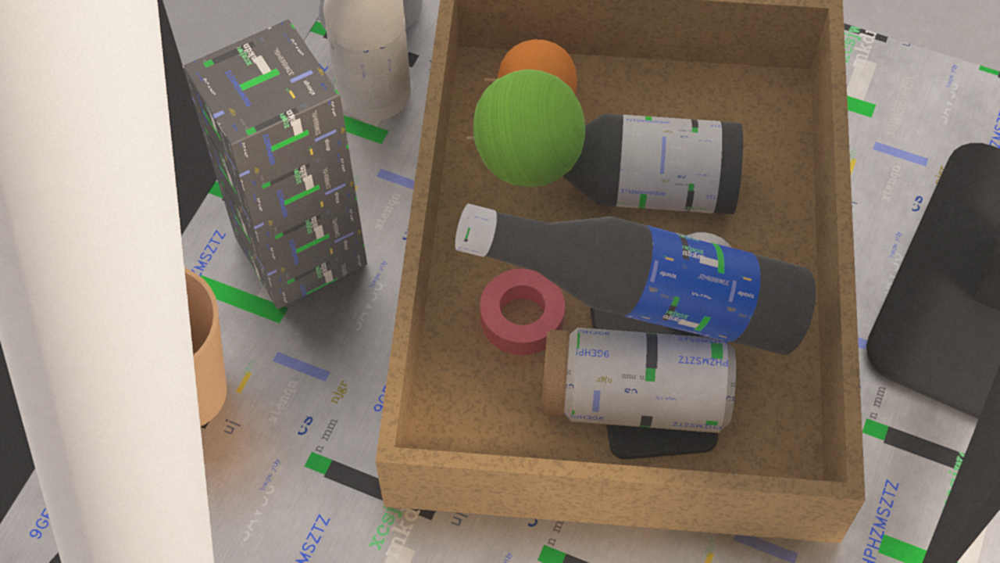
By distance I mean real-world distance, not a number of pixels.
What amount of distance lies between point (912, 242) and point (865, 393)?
0.13 metres

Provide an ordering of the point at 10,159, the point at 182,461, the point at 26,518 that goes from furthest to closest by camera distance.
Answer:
the point at 26,518
the point at 182,461
the point at 10,159

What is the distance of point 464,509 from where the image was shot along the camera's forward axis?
941mm

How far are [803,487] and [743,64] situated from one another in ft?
1.28

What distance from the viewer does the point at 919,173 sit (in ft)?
3.55

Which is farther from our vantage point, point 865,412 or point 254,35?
point 865,412

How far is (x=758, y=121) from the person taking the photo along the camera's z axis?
3.620 ft

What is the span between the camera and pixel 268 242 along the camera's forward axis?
3.122ft

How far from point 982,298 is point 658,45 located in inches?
12.27

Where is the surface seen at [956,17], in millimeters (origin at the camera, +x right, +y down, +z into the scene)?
(729, -421, 2287)

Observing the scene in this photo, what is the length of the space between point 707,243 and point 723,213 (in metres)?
0.14

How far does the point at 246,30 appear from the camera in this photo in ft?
7.47

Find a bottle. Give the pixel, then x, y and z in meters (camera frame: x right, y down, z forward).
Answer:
(654,275), at (0.096, -0.004, 0.895)

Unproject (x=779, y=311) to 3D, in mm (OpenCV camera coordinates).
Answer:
(179, 19, 917)

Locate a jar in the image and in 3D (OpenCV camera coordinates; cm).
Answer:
(639, 379), at (9.0, 6.3, 92.5)

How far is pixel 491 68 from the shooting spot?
113.0 cm

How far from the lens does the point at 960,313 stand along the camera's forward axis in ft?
3.31

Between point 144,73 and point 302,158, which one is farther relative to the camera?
point 302,158

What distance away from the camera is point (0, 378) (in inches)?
59.28
